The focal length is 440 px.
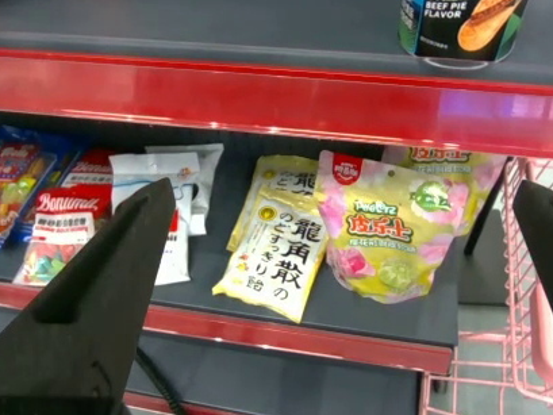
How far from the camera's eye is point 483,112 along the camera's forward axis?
0.241 meters

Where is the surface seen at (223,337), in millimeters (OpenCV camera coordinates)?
(-73, 182, 634)

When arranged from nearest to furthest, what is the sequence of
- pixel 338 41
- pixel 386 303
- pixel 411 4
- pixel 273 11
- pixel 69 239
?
1. pixel 411 4
2. pixel 338 41
3. pixel 273 11
4. pixel 386 303
5. pixel 69 239

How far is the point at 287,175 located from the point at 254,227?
0.108 metres

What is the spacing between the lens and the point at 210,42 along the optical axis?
0.875 ft

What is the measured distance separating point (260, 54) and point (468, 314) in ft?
3.321

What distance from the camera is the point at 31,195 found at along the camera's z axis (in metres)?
0.751

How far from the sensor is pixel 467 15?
0.695 ft

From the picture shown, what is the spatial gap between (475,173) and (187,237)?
16.54 inches

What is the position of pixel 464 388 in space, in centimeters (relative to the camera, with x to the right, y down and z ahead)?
(40.1, 38.7, 92.9)

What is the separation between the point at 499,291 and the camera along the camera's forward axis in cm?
107.7

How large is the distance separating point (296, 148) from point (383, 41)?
0.489m

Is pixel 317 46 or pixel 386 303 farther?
pixel 386 303

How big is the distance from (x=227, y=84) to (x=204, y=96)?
0.017 metres

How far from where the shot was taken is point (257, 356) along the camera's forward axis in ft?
3.152

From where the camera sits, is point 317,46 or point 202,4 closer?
point 317,46

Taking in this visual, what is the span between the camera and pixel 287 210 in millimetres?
672

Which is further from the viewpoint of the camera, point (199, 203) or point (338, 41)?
point (199, 203)

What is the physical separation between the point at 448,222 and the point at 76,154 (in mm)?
643

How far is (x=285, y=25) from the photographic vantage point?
27.4 cm

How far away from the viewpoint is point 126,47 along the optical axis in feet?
0.895

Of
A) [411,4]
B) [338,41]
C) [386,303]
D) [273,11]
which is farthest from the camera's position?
[386,303]

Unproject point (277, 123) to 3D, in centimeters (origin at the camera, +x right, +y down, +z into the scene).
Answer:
(0.1, -4.9, 26.7)
